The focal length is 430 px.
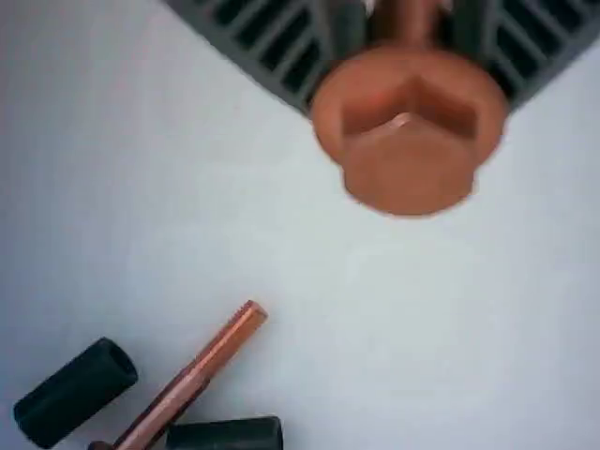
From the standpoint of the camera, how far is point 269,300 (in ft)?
0.955

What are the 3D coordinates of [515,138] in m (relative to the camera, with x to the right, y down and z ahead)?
(0.152, -0.055, 0.289)

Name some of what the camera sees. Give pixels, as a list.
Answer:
- smooth copper hex-head bolt (408,131)

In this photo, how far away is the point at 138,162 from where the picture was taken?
0.946 ft

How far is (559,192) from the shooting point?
0.290 meters

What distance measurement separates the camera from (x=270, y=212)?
0.290 meters

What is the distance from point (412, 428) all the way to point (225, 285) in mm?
161

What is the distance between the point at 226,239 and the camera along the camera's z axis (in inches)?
11.42

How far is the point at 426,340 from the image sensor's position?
292 millimetres

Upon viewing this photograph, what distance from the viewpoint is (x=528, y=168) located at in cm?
29.0

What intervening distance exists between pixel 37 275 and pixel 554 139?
36.2 centimetres

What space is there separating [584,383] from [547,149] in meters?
0.163

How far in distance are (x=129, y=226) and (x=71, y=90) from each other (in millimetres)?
98

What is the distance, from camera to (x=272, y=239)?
290 millimetres

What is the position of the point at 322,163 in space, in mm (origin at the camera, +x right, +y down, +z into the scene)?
(22, -38, 289)
